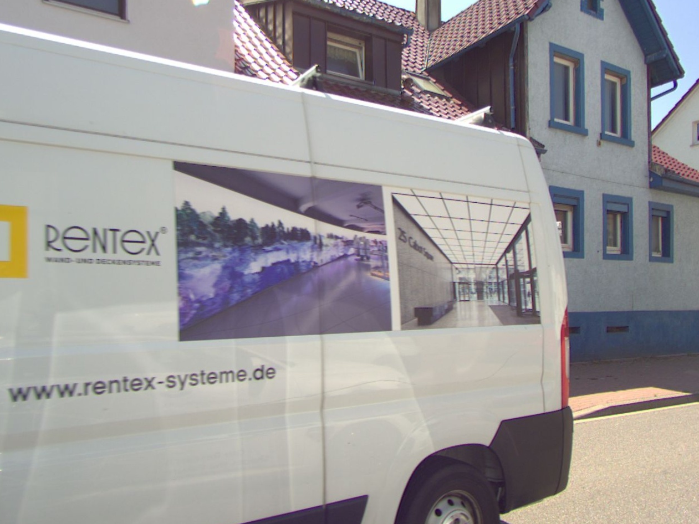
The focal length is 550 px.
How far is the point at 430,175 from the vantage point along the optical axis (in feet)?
9.27

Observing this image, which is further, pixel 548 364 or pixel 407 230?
pixel 548 364

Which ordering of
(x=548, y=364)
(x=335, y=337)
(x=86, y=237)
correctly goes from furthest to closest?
(x=548, y=364), (x=335, y=337), (x=86, y=237)

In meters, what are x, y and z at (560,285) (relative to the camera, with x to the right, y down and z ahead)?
(1.22, 0.13, 3.29)

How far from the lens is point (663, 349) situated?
48.9ft

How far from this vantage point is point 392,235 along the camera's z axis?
2.63 meters

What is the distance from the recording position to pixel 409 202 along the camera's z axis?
8.91 feet

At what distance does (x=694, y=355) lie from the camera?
45.4ft

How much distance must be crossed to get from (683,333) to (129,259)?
16875 millimetres

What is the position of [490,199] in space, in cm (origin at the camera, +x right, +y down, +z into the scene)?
(76, -32, 306)

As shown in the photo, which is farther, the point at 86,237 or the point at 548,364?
the point at 548,364

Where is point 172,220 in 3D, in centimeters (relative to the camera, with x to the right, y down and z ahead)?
(-68, -15, 204)

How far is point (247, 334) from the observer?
2.13m

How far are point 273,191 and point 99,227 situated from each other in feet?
2.36

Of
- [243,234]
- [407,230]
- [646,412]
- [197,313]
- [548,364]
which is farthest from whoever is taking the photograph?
[646,412]

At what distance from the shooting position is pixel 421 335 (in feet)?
8.67

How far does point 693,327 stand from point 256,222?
16.8 metres

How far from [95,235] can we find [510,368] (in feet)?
7.14

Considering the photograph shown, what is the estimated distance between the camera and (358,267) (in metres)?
2.48

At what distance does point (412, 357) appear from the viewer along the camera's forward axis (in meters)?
2.60

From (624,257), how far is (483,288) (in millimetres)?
12622

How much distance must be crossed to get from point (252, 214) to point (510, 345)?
1.61 m

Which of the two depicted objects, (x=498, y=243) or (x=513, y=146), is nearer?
(x=498, y=243)
